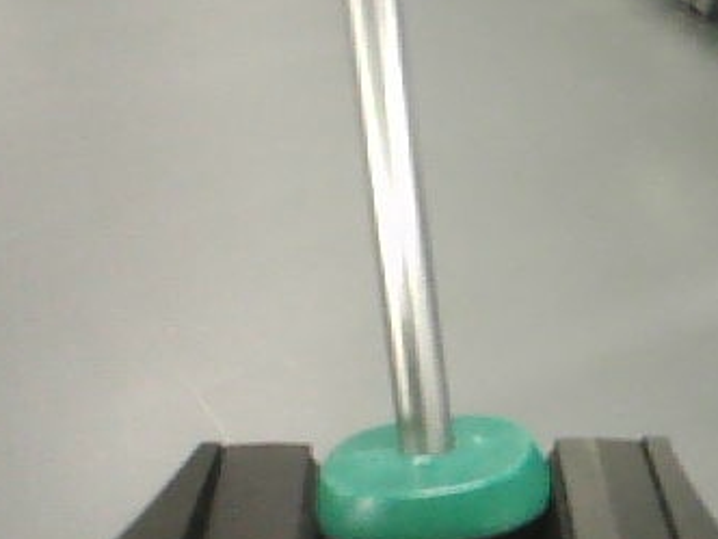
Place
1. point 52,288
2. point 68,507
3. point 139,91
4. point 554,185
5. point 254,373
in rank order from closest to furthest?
point 68,507 → point 254,373 → point 52,288 → point 554,185 → point 139,91

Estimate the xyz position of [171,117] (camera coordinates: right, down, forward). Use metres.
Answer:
(-0.346, -0.283, 2.013)

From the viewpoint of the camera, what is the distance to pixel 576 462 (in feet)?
0.370

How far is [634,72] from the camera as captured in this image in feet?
6.928

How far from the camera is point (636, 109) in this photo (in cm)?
202.2

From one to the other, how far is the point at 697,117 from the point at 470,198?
19.86 inches

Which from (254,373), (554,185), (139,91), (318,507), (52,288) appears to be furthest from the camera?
(139,91)

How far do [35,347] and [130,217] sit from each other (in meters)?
0.301

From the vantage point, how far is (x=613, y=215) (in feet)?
5.897

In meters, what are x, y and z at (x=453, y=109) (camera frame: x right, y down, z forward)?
(0.181, -0.308, 2.034)

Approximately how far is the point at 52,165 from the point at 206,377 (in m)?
0.581

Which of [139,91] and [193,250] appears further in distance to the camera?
[139,91]

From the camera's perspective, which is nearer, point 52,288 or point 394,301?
point 394,301

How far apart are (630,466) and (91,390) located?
4.910 ft

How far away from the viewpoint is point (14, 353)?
159.4cm

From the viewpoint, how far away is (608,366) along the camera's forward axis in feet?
5.097

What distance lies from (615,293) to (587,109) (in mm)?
504

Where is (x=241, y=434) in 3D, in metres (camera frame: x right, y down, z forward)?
(-0.160, 0.225, 1.483)

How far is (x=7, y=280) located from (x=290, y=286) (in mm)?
436

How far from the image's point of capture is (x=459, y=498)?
10.9 centimetres

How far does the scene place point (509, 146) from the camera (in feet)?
6.373

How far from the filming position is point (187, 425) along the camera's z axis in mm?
1495

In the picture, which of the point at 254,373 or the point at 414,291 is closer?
the point at 414,291
